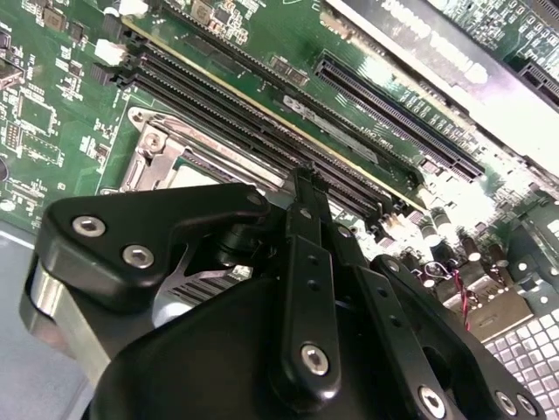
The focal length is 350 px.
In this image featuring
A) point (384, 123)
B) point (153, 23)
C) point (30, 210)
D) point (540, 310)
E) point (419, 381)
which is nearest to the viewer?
point (419, 381)

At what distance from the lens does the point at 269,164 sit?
171mm

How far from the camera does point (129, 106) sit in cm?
16.3

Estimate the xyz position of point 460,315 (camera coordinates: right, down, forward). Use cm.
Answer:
(10.6, 6.2, 20.0)

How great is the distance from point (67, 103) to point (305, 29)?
11.8 centimetres

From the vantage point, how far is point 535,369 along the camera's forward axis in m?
0.161

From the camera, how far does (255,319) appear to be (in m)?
0.075

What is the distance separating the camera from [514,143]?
0.275 ft

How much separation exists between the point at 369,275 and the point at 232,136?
0.319 ft

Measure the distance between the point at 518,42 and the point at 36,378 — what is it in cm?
26.7

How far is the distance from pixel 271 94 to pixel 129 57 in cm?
5.8

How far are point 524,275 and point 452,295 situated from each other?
0.122 ft

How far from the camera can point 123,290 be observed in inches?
2.63

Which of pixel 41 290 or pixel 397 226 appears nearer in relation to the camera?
pixel 41 290

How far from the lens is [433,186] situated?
17.1 centimetres

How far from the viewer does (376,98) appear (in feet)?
0.455

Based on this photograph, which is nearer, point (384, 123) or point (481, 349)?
point (481, 349)

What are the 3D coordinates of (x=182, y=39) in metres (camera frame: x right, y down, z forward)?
(-0.035, -0.061, 0.124)

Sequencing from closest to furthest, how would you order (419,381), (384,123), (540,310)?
(419,381) → (384,123) → (540,310)

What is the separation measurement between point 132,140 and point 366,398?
157 mm

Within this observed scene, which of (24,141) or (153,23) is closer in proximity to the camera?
(153,23)

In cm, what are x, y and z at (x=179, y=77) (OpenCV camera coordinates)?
(-4.3, -5.6, 14.9)

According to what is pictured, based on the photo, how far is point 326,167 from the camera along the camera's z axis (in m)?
0.167
